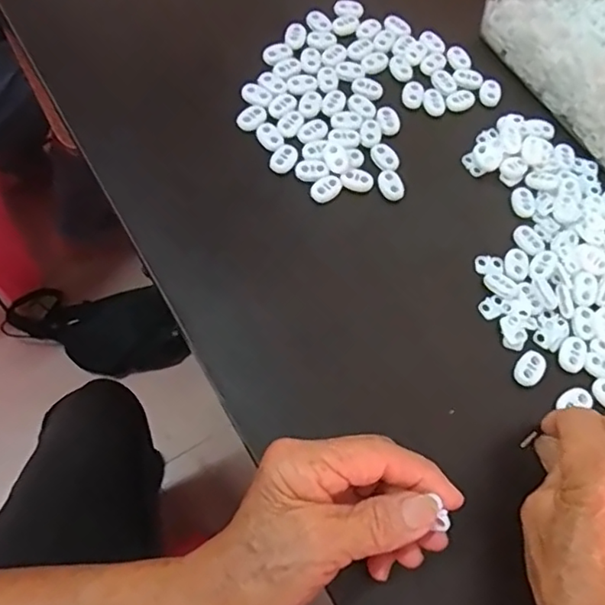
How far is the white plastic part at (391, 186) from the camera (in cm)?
39.1
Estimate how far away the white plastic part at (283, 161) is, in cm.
38.7
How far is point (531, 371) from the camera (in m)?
0.344
